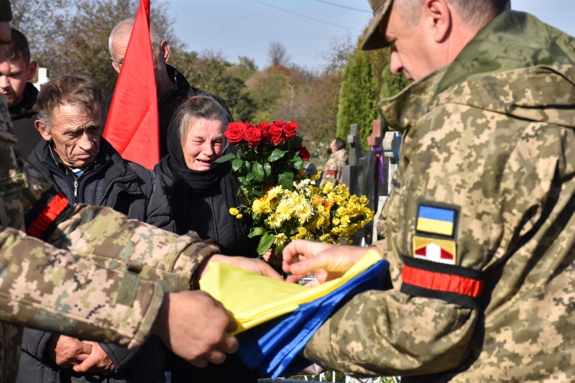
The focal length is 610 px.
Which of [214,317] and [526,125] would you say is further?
[214,317]

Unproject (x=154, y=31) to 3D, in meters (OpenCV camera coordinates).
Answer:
(-1.18, -1.41, 5.40)

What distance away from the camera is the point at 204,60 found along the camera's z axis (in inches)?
1172

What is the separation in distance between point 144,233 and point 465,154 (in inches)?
53.2

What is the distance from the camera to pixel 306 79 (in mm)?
55312

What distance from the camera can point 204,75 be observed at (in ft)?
91.1

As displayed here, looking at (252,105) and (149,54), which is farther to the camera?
(252,105)

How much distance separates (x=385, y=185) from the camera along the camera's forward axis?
46.8 feet

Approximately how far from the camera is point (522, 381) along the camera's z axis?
1705 mm

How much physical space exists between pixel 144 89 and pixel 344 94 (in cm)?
2044

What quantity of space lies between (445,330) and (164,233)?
4.06ft

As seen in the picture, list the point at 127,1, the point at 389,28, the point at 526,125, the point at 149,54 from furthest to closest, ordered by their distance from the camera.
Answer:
1. the point at 127,1
2. the point at 149,54
3. the point at 389,28
4. the point at 526,125

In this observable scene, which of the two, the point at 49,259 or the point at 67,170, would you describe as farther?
the point at 67,170

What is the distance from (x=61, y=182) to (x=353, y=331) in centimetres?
210

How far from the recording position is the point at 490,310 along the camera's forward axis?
68.0 inches

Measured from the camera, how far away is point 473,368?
5.71 feet

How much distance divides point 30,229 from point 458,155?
1.57 metres

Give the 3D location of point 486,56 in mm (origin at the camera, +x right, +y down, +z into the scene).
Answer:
(563, -381, 1719)

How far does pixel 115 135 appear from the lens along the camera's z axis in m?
5.00

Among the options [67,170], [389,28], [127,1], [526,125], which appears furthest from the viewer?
[127,1]

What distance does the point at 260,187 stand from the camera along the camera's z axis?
4062 mm

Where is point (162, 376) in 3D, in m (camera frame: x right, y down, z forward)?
(-0.69, 1.01, 3.35)

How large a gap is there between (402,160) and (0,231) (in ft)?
4.10
